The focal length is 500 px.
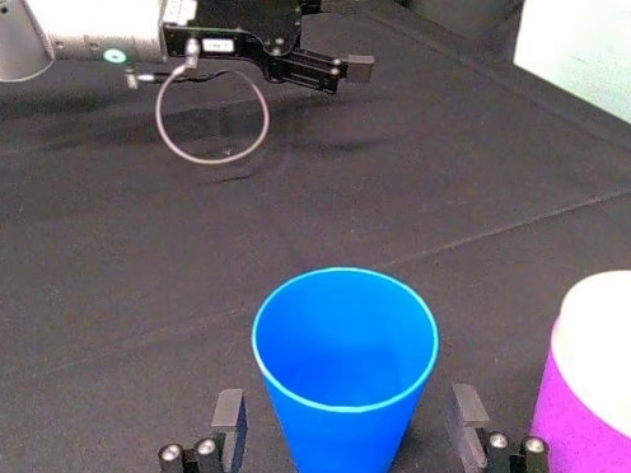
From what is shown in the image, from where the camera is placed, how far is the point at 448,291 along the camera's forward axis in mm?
300

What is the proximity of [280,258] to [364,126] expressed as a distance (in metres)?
0.196

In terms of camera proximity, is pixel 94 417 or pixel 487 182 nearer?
pixel 94 417

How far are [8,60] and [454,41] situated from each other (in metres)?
0.512

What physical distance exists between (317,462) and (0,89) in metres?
0.570

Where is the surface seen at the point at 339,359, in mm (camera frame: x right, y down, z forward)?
(10, 55, 221)

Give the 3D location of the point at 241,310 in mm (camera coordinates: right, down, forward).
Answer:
(-43, 44, 291)

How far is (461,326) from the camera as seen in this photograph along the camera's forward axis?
10.97 inches

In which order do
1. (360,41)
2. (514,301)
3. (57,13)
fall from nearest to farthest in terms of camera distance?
(514,301) → (57,13) → (360,41)

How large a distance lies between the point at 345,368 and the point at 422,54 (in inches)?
19.63

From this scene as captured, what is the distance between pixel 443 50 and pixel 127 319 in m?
0.515

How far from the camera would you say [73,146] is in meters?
0.452

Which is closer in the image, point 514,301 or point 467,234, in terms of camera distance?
point 514,301

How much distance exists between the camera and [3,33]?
340 millimetres

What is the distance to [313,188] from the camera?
1.278 ft

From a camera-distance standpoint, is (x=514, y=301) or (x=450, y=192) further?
(x=450, y=192)

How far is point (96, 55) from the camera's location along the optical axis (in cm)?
35.9

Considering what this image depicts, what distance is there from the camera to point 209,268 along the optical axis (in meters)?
0.320

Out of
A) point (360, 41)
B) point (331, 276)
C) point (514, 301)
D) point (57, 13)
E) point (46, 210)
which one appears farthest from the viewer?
point (360, 41)

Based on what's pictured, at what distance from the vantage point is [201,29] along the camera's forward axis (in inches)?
13.84

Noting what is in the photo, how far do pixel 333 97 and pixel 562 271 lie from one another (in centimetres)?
30.1

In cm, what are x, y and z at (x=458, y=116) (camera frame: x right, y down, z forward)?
(13.6, -11.5, 48.1)

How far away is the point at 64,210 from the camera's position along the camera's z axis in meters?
0.375
